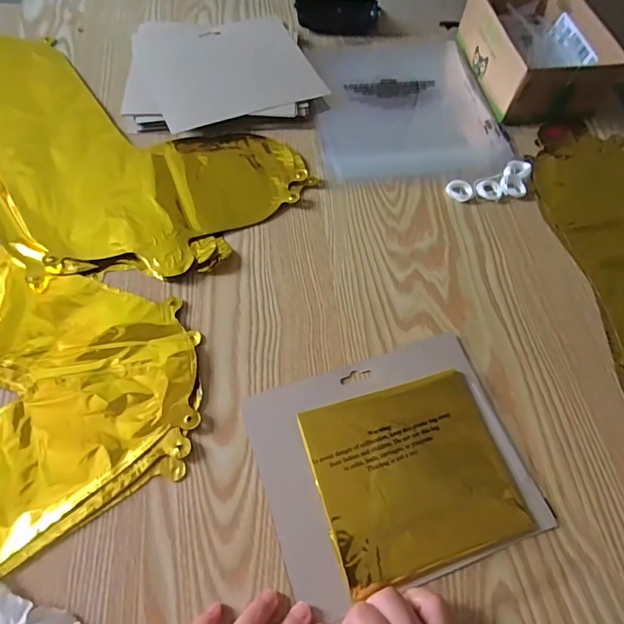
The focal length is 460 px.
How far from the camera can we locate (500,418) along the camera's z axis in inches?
14.64

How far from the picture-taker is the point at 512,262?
455 millimetres

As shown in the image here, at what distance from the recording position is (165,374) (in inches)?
14.75

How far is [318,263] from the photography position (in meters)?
0.442

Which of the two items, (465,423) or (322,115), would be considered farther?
(322,115)

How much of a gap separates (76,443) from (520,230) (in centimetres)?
45.2

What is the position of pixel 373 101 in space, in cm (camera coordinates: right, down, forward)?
(7.6, -25.9, 56.7)

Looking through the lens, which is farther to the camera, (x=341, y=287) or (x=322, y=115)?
(x=322, y=115)

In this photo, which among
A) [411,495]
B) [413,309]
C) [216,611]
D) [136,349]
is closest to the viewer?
[216,611]

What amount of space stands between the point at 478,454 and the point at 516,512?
0.152ft

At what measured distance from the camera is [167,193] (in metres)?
0.471

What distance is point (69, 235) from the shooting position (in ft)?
1.441

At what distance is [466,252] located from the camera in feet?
1.504

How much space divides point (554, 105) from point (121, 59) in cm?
53.6

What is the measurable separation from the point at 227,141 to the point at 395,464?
388mm

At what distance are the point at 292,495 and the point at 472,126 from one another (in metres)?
0.463

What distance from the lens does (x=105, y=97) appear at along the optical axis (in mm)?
549

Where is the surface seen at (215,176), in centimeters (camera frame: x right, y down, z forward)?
(-10.2, -14.3, 48.4)

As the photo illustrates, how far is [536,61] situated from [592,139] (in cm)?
12.7

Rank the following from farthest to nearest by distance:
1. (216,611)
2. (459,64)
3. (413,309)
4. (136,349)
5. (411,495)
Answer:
1. (459,64)
2. (413,309)
3. (136,349)
4. (411,495)
5. (216,611)

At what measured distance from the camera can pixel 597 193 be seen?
1.629ft

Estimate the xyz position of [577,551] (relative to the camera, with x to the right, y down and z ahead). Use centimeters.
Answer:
(19.0, 17.1, 32.9)

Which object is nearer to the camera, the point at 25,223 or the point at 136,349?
the point at 136,349
